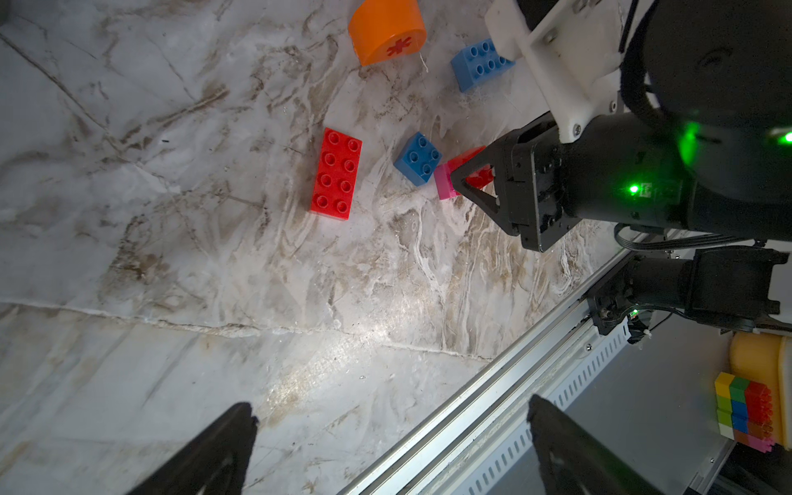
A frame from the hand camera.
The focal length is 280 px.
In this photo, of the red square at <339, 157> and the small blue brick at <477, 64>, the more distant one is the small blue brick.
